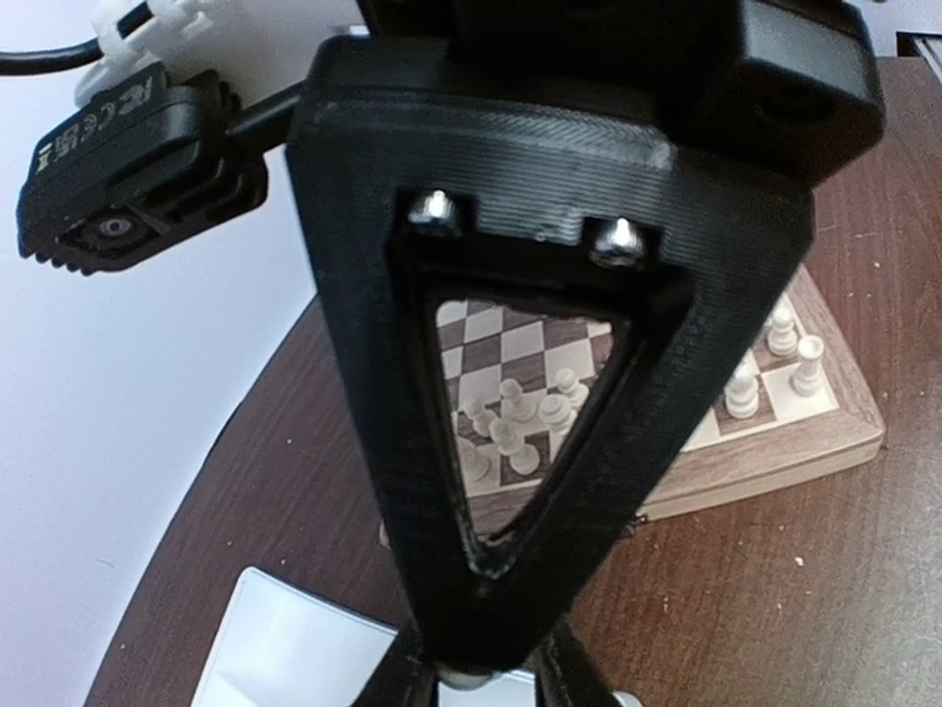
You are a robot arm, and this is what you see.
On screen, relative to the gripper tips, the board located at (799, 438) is higher.
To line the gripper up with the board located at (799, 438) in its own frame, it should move 15.0 cm right and 2.8 cm down.
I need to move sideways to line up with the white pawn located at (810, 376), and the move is 15.8 cm right.
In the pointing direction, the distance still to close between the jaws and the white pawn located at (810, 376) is 12.7 cm.
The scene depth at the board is 20.5 cm.
